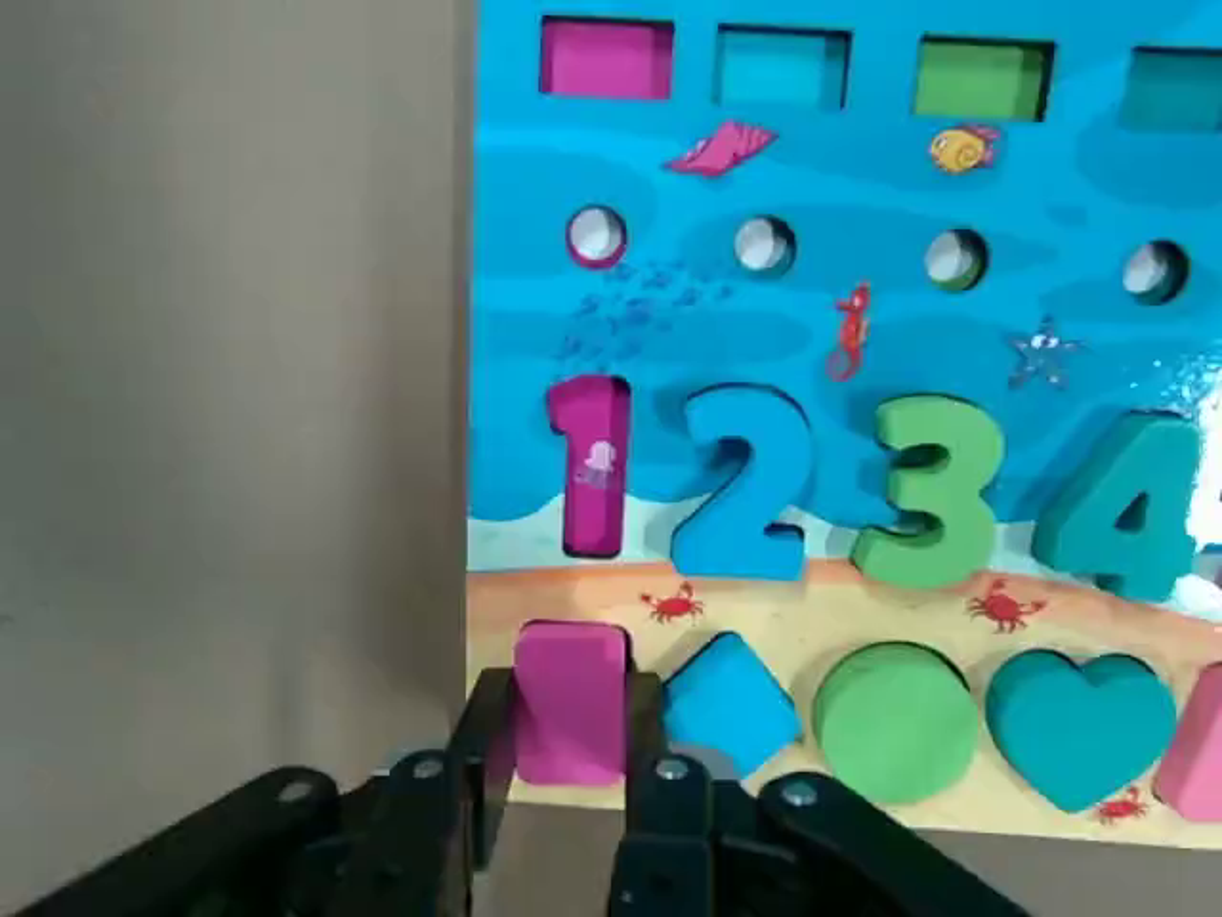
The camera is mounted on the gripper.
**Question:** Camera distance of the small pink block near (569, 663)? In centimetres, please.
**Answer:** 15.3 cm

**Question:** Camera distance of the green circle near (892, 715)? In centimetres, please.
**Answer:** 16.7 cm

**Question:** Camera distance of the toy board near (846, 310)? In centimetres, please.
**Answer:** 15.6 cm

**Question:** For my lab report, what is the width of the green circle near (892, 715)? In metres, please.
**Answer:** 0.035 m

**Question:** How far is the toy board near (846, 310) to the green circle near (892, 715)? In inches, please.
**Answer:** 3.6 in

